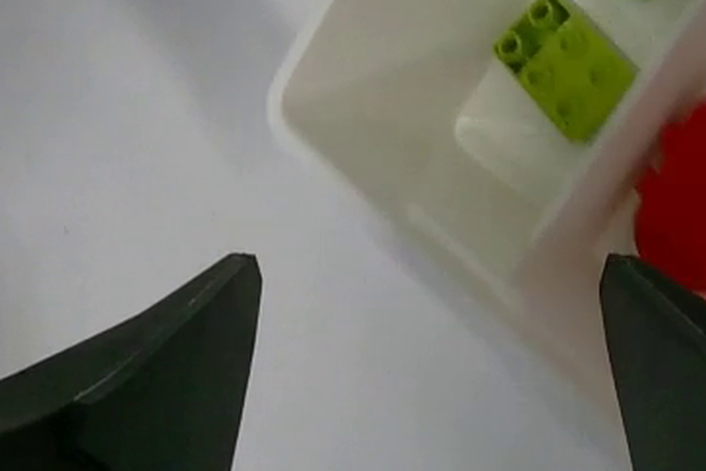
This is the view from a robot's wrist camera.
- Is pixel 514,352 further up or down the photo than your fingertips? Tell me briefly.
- In the photo, pixel 514,352 appears further down.
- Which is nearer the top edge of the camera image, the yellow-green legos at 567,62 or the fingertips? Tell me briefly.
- The yellow-green legos at 567,62 is nearer the top of the camera image than the fingertips.
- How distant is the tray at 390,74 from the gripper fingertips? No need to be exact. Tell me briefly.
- The tray at 390,74 is 127 millimeters away.
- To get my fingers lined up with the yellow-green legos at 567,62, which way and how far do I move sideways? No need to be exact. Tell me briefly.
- My estimate is 46 millimeters to the right.
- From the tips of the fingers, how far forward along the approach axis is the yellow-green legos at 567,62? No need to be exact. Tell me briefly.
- About 115 millimeters along the axis.
